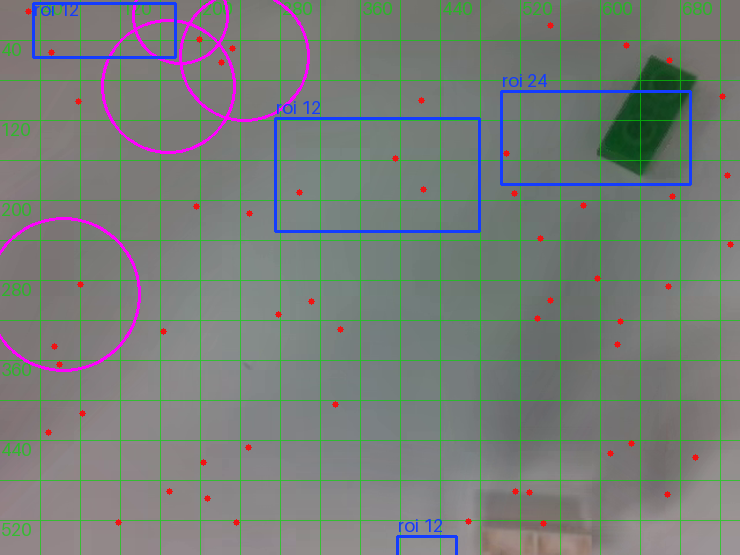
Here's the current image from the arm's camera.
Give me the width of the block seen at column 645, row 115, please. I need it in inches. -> 0.6in
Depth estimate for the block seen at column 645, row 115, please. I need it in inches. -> 8.4in
